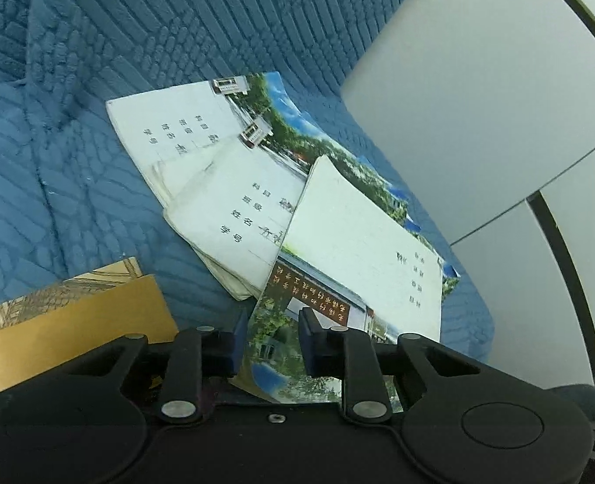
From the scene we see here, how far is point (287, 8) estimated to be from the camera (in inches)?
9.64

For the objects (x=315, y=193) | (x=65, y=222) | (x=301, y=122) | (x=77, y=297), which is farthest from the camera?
(x=301, y=122)

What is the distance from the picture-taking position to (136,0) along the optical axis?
0.516 feet

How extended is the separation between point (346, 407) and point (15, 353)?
125mm

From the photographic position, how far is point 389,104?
459 millimetres

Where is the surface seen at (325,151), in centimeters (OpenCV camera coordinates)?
(2.9, -8.9, 31.7)

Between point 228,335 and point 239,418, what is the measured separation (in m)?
0.042

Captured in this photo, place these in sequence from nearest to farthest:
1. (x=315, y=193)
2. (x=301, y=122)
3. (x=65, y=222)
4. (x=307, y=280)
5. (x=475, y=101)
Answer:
(x=65, y=222)
(x=307, y=280)
(x=315, y=193)
(x=301, y=122)
(x=475, y=101)

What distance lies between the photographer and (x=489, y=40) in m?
0.325

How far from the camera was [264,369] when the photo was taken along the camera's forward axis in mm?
168

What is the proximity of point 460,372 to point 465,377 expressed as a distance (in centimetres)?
1.0

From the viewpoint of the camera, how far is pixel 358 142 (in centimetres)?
37.9

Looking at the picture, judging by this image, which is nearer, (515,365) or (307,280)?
(307,280)

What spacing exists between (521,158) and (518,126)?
0.147 feet

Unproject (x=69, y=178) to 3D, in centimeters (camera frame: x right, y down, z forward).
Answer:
(-14.5, -4.1, 17.0)

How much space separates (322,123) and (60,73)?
274mm

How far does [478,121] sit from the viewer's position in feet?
1.279

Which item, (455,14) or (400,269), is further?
(455,14)

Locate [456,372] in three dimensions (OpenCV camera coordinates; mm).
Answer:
(45, 36, 78)

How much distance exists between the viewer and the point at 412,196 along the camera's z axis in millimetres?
393

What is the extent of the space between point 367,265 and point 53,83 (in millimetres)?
278

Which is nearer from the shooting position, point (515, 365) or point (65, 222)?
point (65, 222)

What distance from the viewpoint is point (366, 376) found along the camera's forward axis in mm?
74
